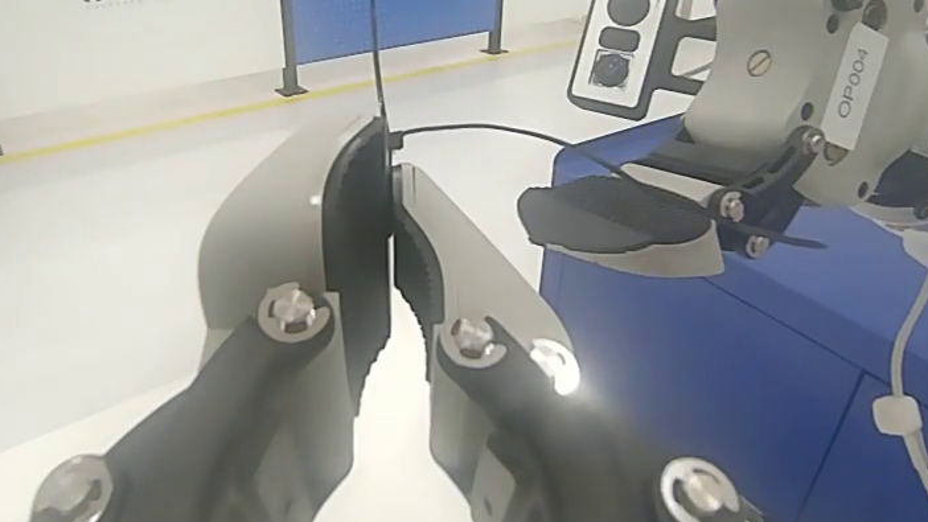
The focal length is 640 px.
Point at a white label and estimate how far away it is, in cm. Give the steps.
Pixel: (867, 46)
Endpoints: (837, 144), (872, 29)
Span in pixels = sqrt((872 - 837)^2 + (144 - 29)^2) = 120 px
Physical span ≈ 4.4 cm
Depth = focal length * physical span / span in pixels = 640 * 4.4 / 120 = 23.5 cm
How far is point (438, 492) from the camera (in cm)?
46.8
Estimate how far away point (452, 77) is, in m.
3.56
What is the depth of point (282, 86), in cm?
335.3
